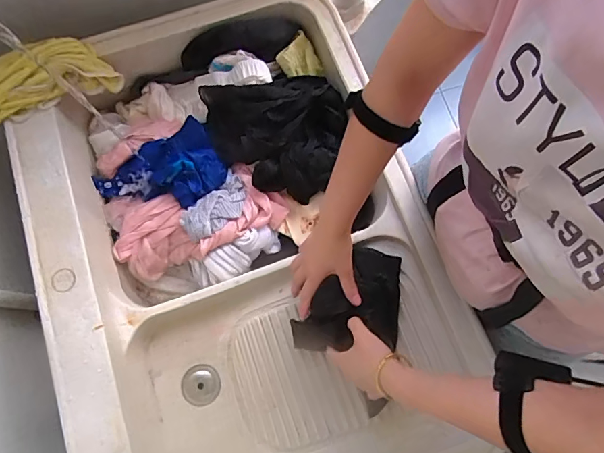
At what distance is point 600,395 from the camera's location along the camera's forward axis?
362mm

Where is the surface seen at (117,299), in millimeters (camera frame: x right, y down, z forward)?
(-300, 117, 698)

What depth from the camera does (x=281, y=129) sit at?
2.373 feet

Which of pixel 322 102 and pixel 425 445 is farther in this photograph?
pixel 322 102

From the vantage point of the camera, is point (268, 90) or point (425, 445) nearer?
point (425, 445)

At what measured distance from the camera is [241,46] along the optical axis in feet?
2.550

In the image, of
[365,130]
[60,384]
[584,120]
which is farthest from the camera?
[60,384]

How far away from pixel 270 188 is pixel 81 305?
0.341 meters

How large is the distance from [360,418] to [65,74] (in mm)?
723

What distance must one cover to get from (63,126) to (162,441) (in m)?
0.543

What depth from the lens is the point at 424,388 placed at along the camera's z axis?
0.468m

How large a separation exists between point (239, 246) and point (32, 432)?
431 mm

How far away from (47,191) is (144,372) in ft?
1.088

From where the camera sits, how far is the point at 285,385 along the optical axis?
0.707 meters

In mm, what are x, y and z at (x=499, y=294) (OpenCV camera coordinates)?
(215, 74, 481)

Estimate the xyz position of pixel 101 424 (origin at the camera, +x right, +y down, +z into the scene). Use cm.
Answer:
(-27.3, 26.9, 59.4)

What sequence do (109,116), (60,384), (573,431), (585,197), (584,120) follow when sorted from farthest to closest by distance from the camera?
1. (109,116)
2. (60,384)
3. (573,431)
4. (585,197)
5. (584,120)

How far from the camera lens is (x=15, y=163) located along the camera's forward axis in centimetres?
66.7

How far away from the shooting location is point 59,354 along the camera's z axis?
606 millimetres

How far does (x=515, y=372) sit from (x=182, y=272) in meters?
0.579

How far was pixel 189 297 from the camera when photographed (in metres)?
0.700

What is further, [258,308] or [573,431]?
[258,308]

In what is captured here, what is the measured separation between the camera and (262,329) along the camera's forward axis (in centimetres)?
72.8
